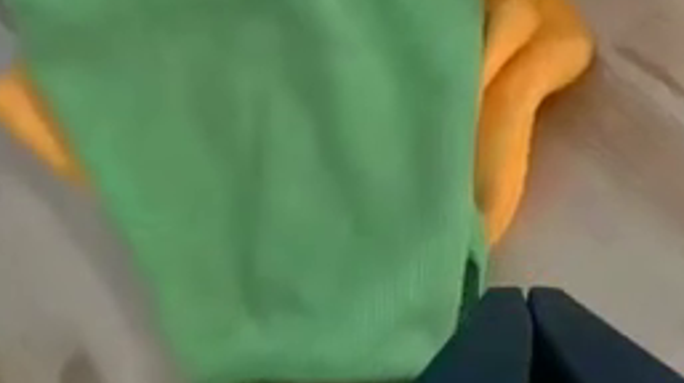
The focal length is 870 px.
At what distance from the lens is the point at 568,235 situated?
1.023 feet

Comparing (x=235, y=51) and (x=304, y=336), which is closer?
(x=304, y=336)

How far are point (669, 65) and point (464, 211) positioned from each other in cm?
11.0

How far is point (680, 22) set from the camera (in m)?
0.335

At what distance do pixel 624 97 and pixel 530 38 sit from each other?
0.044 m

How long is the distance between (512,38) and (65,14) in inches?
7.56

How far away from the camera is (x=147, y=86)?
37.1 centimetres

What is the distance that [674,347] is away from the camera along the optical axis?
28.3cm

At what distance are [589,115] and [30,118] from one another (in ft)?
0.796

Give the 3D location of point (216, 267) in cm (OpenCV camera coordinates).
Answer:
(-4.5, 2.8, 33.2)

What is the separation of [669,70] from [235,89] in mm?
171

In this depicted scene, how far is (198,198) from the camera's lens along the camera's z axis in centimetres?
34.7

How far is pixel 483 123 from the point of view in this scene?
0.315 meters

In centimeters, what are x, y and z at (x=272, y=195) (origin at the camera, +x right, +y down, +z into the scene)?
(-2.4, 0.1, 32.6)

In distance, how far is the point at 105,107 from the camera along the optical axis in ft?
1.240

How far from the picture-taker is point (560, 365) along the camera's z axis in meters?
0.081

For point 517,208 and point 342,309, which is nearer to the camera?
point 342,309

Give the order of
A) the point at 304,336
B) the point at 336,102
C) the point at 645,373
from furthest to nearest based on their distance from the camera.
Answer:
the point at 336,102, the point at 304,336, the point at 645,373

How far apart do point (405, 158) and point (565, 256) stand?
0.225 ft

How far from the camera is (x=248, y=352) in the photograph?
0.981 feet

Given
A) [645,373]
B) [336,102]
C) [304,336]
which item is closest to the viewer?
[645,373]

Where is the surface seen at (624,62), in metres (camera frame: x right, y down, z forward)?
(0.114, -0.052, 0.335)

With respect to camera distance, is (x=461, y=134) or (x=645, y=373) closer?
(x=645, y=373)
